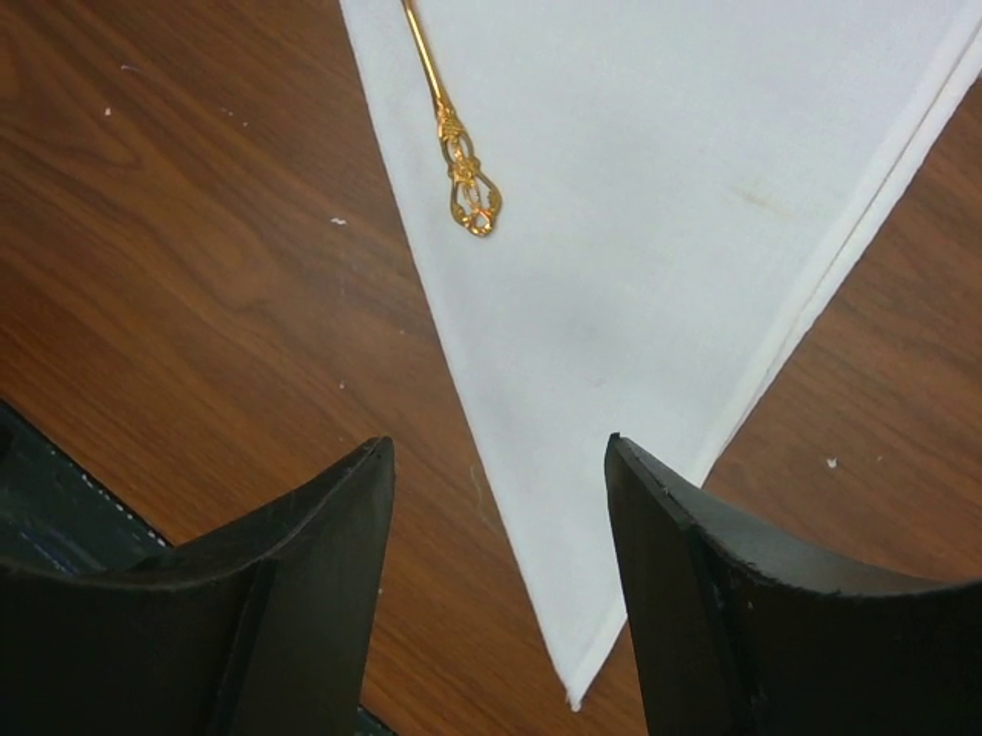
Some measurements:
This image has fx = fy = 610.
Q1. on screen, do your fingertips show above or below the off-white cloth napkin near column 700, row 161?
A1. below

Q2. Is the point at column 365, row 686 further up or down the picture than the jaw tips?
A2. down

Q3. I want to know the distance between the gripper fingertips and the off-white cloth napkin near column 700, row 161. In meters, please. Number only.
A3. 0.197

